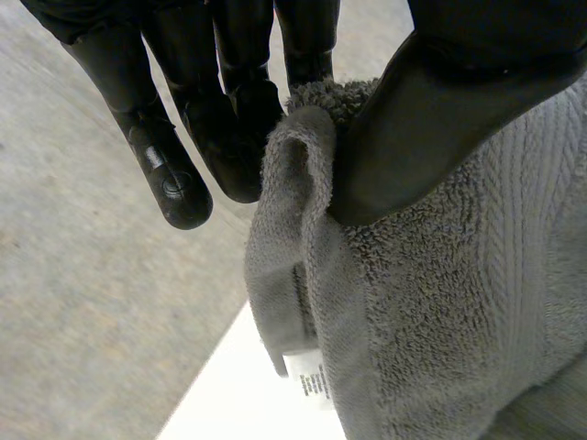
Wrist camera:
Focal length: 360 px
**Question:** If I'm looking through this camera, how far away is the point at (99, 322)? Tell me briefly.
**Answer:** Somewhere near 61.0 centimetres.

**Question:** Tell me how far into the scene the point at (24, 278) sits, measured from the camera. Tell me briefly.
**Answer:** Roughly 57.0 centimetres from the viewpoint.

**Question:** what depth is the point at (85, 364) at
Tell me briefly.
**Answer:** Roughly 59.9 centimetres from the viewpoint.

**Question:** What's the depth to the point at (87, 93)? Tell me briefly.
**Answer:** Depth: 61.9 centimetres.

**Question:** What's the depth to the point at (30, 252)? Tell me briefly.
**Answer:** Depth: 57.5 centimetres.

**Question:** Please report the distance between the lens and the point at (214, 288). Tell me briefly.
**Answer:** Somewhere near 69.0 centimetres.

**Question:** how far away is the point at (27, 401) from the camera in this shot
Tell me briefly.
**Answer:** 56.6 centimetres.

